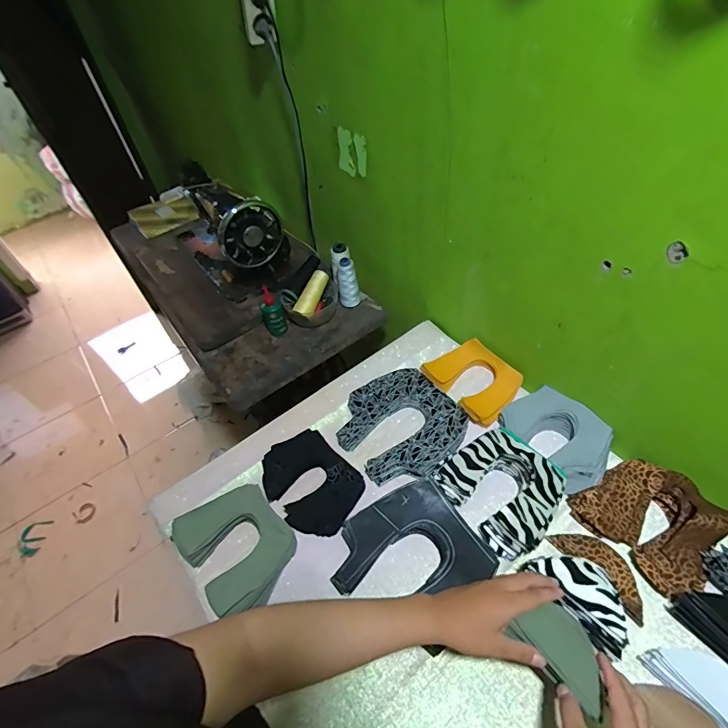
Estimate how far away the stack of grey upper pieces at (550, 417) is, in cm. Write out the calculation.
Endpoints: (519, 398), (598, 483)
True size ~ 18.2 cm
Size in pixels = sqrt((598 - 519)**2 + (483 - 398)**2) = 116 px
Focal length ~ 420 px
Depth = focal length * true size / size in pixels = 420 * 18.2 / 116 = 65.9 cm
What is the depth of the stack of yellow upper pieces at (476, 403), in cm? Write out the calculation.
Endpoints: (423, 363), (490, 425)
True size ~ 16.3 cm
Size in pixels = sqrt((490 - 423)**2 + (425 - 363)**2) = 91 px
Depth = focal length * true size / size in pixels = 420 * 16.3 / 91 = 75.2 cm
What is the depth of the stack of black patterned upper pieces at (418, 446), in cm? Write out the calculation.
Endpoints: (366, 473), (449, 396)
True size ~ 19.3 cm
Size in pixels = sqrt((449 - 366)**2 + (473 - 396)**2) = 113 px
Depth = focal length * true size / size in pixels = 420 * 19.3 / 113 = 71.7 cm
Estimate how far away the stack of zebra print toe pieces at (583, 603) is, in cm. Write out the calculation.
Endpoints: (524, 562), (621, 658)
True size ~ 16.4 cm
Size in pixels = sqrt((621 - 524)**2 + (658 - 562)**2) = 136 px
Depth = focal length * true size / size in pixels = 420 * 16.4 / 136 = 50.6 cm
